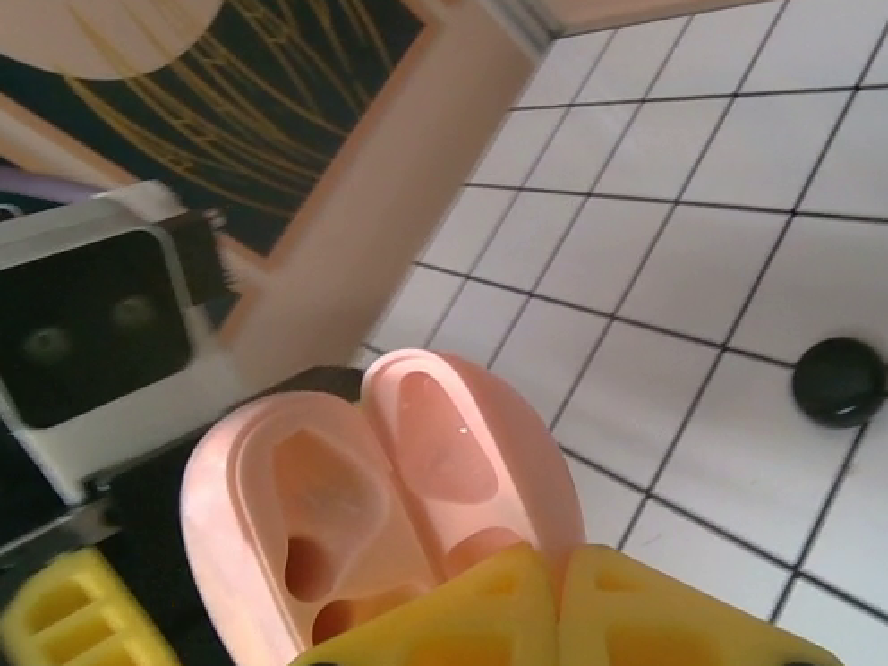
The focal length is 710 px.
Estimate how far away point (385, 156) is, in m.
0.77
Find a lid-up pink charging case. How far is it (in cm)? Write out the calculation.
Pixel: (332, 509)
Edge pixels: (193, 570), (546, 431)
Size in the image = √((546 - 193)² + (570 - 431)²) = 379 px
Actual size ≈ 4.8 cm
Distance from the camera = focal length · actual size / size in the image = 710 · 4.8 / 379 = 9.0 cm
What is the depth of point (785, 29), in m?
0.55
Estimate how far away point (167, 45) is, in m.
0.63
